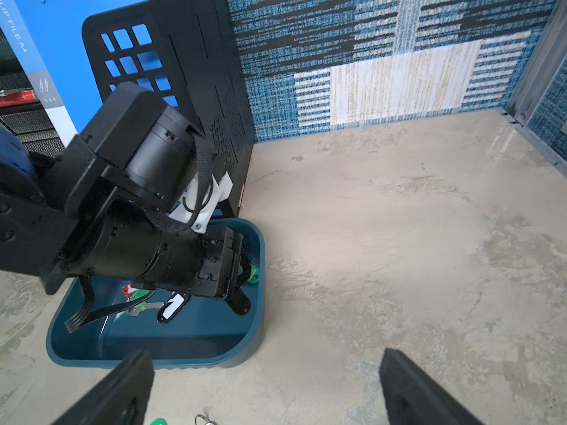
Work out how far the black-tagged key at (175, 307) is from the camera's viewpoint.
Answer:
33.8 centimeters
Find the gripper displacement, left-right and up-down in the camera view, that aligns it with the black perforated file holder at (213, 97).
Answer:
7.4 centimeters left, 7.6 centimeters up
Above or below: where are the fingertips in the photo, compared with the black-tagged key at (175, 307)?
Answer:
Below
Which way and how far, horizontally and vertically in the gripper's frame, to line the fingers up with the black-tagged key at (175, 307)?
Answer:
12.2 centimeters left, 15.7 centimeters down
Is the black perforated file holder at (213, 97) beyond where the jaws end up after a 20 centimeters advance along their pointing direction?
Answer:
Yes
